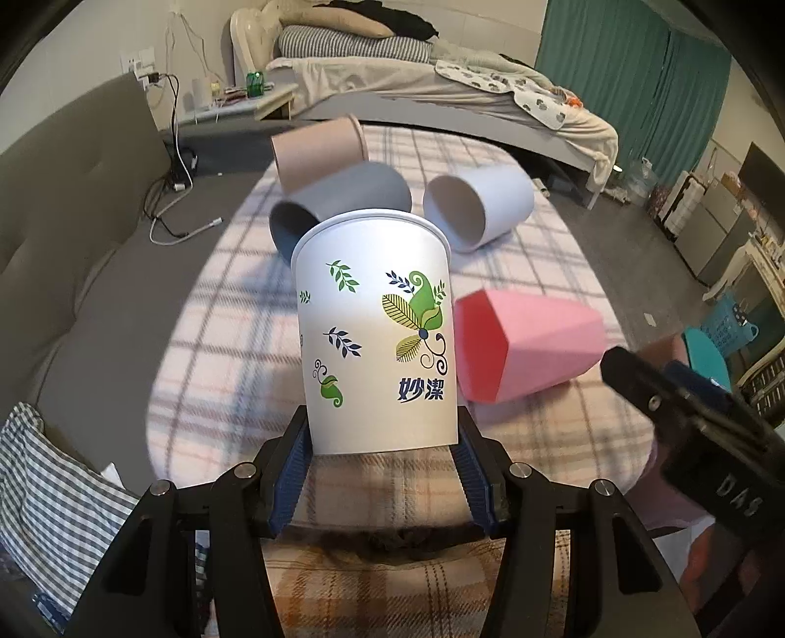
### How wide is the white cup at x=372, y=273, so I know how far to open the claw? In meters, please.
0.053

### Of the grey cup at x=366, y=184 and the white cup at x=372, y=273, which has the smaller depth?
white cup

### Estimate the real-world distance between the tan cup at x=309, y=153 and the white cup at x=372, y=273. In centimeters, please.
22.6

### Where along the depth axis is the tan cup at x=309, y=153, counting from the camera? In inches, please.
9.7

